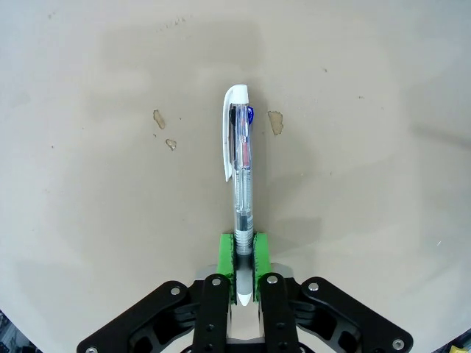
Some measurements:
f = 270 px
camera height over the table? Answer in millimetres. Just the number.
124

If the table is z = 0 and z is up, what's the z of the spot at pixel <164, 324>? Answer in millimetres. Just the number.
61

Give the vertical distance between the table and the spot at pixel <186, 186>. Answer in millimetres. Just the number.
0

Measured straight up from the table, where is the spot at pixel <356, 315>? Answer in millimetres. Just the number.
69

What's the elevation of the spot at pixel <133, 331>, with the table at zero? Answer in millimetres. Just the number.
73

